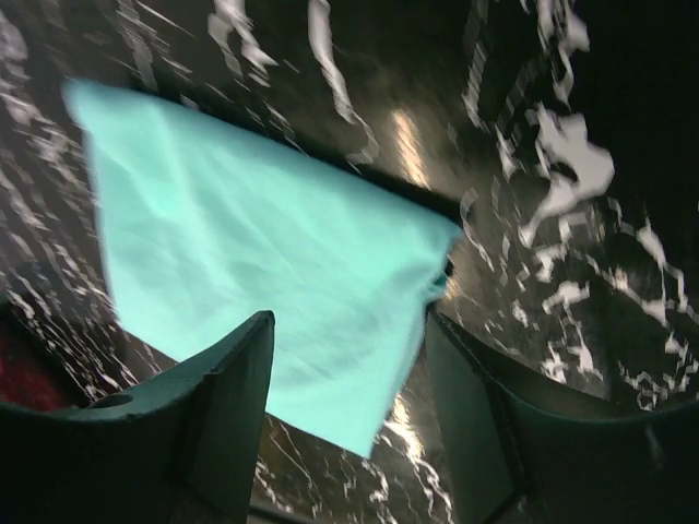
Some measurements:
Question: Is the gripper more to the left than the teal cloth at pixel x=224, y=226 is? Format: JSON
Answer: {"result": false}

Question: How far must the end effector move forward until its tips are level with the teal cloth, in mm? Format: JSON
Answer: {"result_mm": 89}

